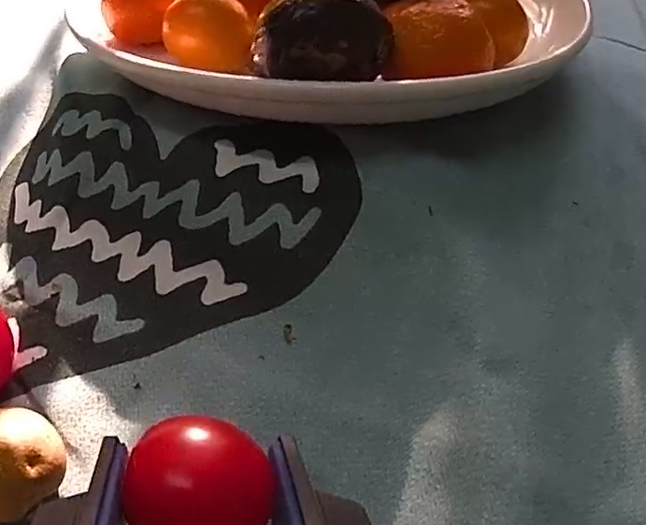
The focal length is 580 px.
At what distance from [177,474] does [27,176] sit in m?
0.162

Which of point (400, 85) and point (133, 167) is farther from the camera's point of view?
point (133, 167)

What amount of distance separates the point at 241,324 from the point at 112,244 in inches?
2.26

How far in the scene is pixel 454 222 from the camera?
18.5cm

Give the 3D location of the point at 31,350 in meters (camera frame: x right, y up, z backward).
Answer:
(-0.086, -0.026, -0.153)

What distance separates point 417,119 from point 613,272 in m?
0.085

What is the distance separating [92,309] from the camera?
0.165 meters

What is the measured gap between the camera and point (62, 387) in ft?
0.479

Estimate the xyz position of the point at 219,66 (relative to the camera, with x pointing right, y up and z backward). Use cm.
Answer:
(-3.9, 7.9, -22.0)

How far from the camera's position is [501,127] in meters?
0.219

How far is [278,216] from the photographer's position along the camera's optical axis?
0.186 metres

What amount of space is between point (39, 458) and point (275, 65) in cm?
13.6

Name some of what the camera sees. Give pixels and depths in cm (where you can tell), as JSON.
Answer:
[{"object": "yellow-brown fruit", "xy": [8, 464], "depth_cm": 10.9}, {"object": "white oval plate", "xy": [538, 52]}, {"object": "red round fruit", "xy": [195, 488], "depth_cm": 9.7}]

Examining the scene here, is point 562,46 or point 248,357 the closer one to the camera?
point 248,357

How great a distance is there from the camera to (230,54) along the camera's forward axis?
0.217 meters

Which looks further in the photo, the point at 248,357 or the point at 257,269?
the point at 257,269

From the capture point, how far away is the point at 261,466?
0.107 m

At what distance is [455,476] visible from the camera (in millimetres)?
130
